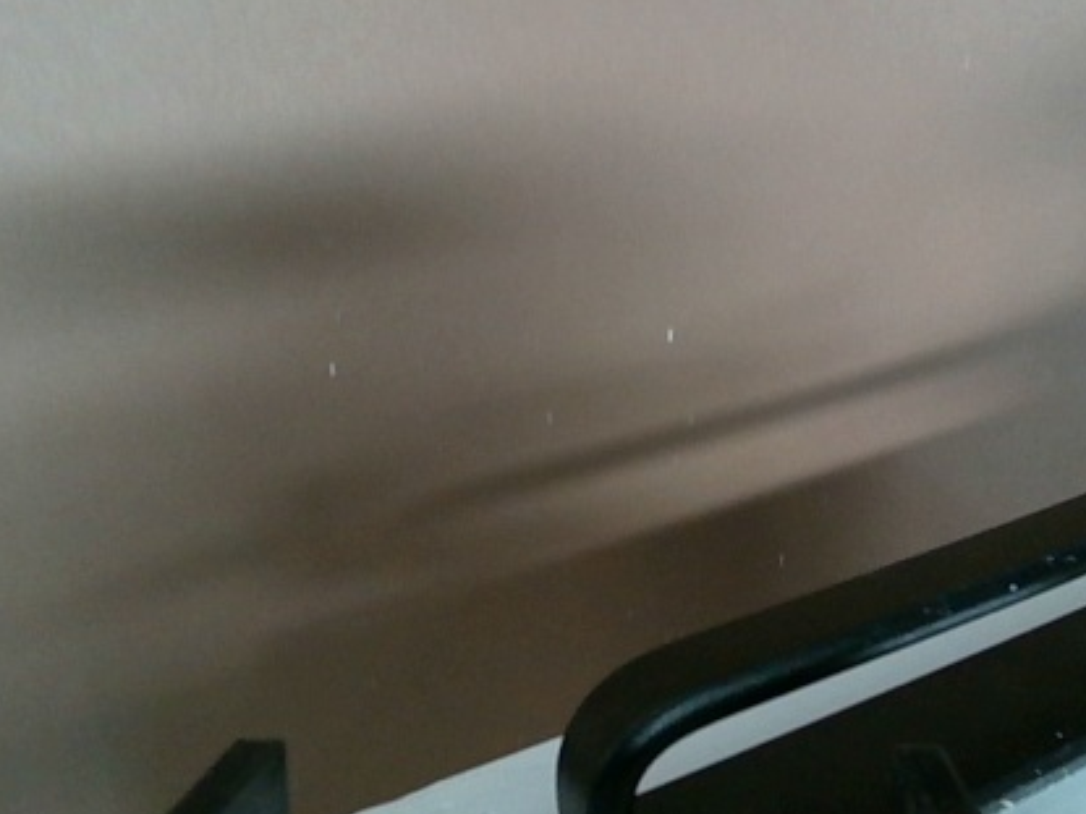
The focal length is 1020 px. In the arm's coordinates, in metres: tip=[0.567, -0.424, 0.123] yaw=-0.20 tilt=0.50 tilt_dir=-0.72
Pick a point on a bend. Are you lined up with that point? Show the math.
Bend: at (605, 791)
Going straight down, the gripper lands at: (588, 766)
Gap right in the image ≈ -0.004 m
Gap up in the image ≈ 0.010 m, after correcting for the viewing angle (in raw pixels, the point is below the landing spot)
Image right, in the arm's axes = (cos(yaw), sin(yaw)) = (cos(-0.20), sin(-0.20)) = (0.980, -0.199)
Image up, in the arm's axes = (-sin(yaw), cos(yaw)) = (0.199, 0.980)
Move = gap right × image right + gap up × image up = -0.004 × (0.980, -0.199) + 0.010 × (0.199, 0.980) = (-0.002, 0.011) m
New position = tip + move = (0.567, -0.424) + (-0.002, 0.011) = (0.565, -0.413) m
Length of the move = √((-0.002)² + 0.011²) = 0.011 m
Lined up (within 0.02 m)? 0.011 < 0.02, so yes
